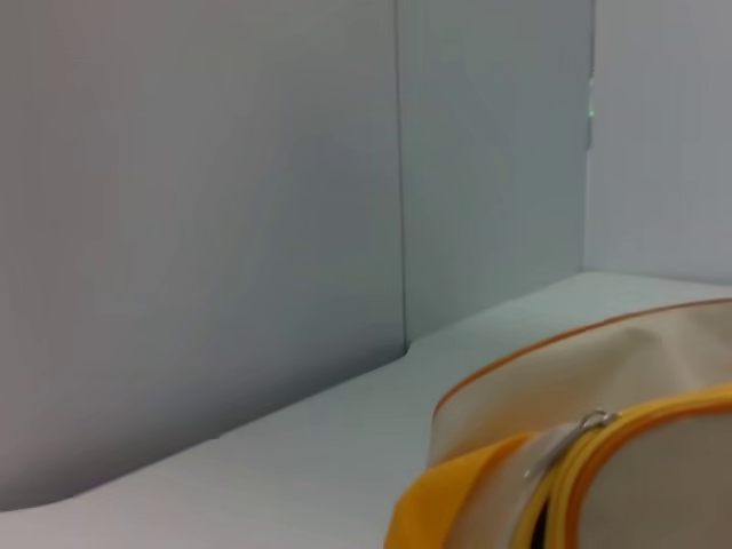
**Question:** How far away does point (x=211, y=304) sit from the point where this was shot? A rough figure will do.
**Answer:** 20 inches

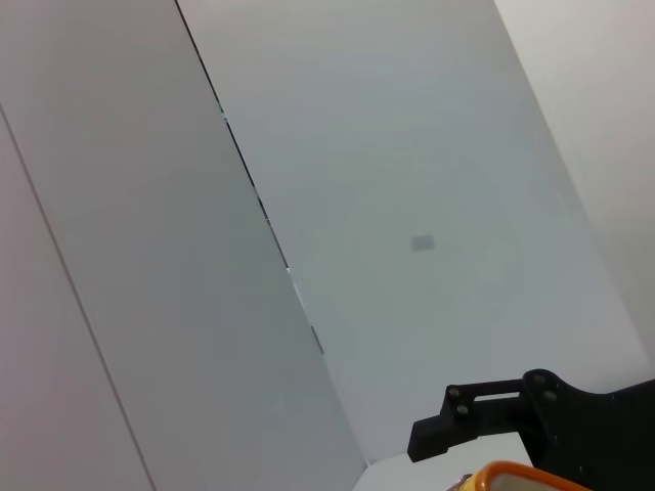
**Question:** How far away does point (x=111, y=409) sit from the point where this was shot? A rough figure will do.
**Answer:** 21 inches

